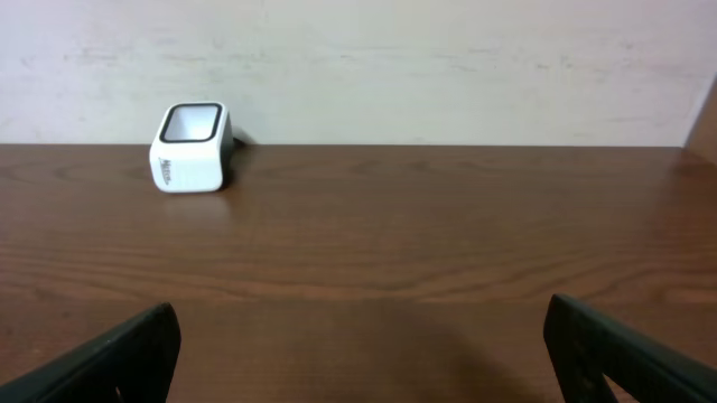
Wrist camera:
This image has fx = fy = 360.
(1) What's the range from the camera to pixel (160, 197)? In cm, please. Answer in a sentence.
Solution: The camera is 46.2 cm from pixel (160, 197).
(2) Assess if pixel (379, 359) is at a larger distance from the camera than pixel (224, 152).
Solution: No
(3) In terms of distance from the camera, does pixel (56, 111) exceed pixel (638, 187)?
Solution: Yes
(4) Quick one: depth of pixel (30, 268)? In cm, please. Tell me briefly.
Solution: 35.0 cm.
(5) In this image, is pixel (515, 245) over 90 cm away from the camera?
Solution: No
